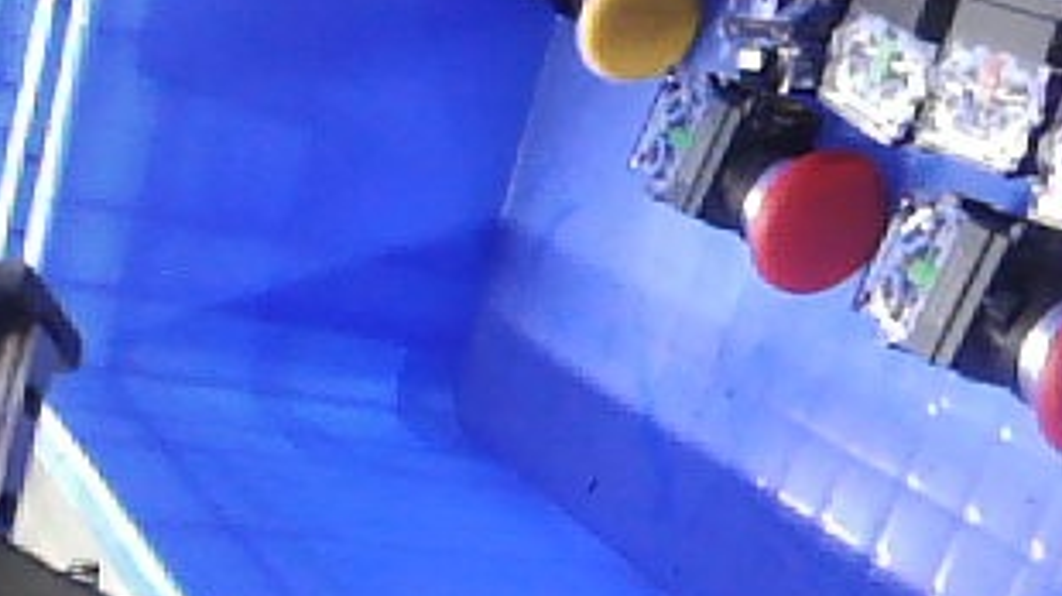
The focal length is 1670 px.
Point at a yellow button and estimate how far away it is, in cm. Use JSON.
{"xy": [642, 15], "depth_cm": 46.4}
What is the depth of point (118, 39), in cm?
49.3
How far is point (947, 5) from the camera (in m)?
0.347
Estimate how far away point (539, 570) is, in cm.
47.1
